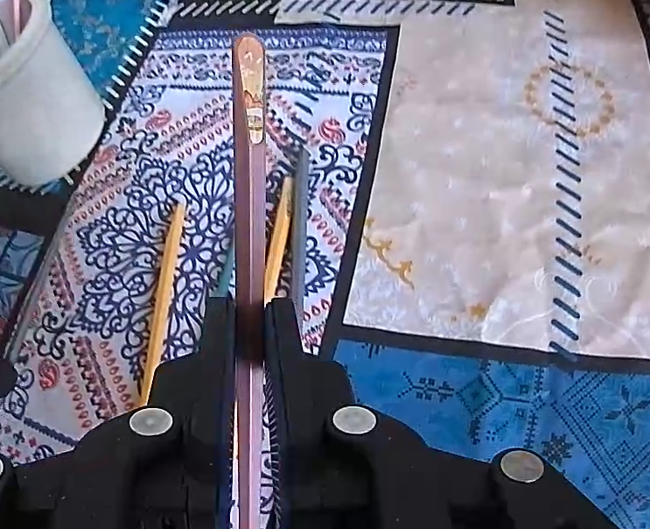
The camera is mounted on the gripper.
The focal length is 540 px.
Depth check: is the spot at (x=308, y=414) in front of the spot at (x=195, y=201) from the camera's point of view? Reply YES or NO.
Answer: YES.
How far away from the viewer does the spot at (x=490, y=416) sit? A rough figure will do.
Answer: Approx. 8 inches.
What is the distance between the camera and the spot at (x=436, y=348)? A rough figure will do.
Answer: Approx. 9 inches.
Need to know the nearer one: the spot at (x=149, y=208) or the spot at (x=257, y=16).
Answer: The spot at (x=149, y=208).
